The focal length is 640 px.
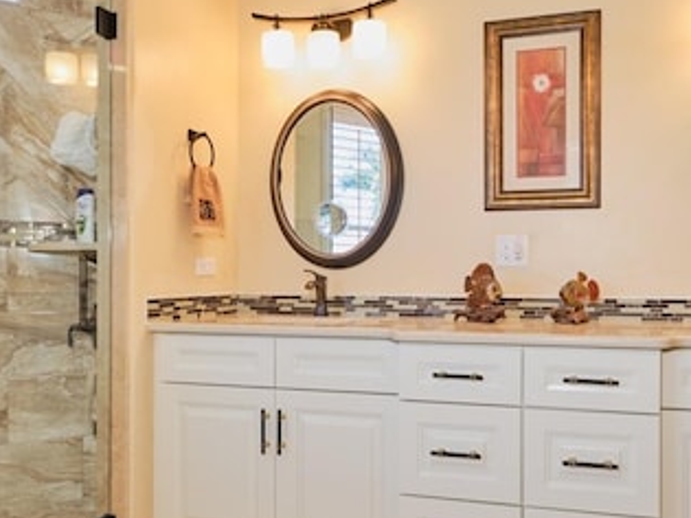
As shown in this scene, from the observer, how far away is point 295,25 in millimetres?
3035

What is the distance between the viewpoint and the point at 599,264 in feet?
7.92

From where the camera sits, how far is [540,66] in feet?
8.31

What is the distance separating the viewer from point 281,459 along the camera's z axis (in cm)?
233

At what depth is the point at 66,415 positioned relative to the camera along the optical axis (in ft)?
8.64

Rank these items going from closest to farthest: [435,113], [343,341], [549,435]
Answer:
[549,435] → [343,341] → [435,113]

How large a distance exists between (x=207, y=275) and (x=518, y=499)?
164 cm

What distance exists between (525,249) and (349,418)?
0.98 m

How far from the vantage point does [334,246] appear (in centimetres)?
289

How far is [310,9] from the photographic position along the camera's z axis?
3012mm

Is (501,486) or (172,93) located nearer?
(501,486)

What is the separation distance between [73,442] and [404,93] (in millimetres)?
1918

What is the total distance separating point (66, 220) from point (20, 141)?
1.35 feet

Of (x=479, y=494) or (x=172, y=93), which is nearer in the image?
(x=479, y=494)

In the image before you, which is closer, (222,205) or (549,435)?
(549,435)

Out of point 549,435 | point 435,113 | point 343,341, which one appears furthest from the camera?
point 435,113

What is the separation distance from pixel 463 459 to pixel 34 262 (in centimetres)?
188

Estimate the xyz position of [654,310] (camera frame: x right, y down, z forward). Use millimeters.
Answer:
(1206, 200, 2306)

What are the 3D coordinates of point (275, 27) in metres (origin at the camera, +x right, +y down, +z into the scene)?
(-0.30, -1.06, 3.05)

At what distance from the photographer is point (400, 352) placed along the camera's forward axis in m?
2.12

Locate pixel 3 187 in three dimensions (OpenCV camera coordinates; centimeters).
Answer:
(-132, -27, 279)

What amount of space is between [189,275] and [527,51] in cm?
168

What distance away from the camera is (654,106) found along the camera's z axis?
235 centimetres
